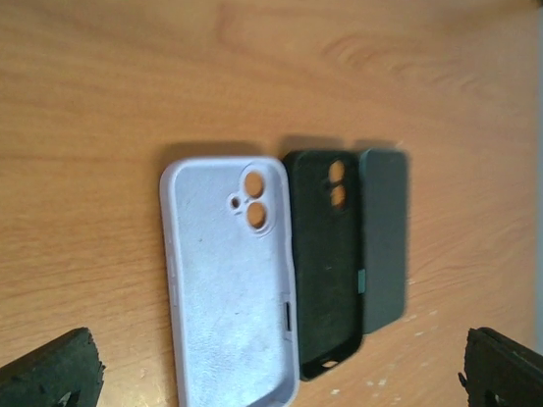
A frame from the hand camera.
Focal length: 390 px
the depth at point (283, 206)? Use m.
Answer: The camera is 0.231 m from point (283, 206).
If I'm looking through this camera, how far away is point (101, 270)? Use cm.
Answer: Approximately 16.8 cm.
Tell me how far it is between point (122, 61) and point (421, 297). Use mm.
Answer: Somewhere around 336 mm.
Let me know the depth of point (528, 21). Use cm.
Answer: I'd estimate 61.3 cm.
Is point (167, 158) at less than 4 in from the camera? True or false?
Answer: False.
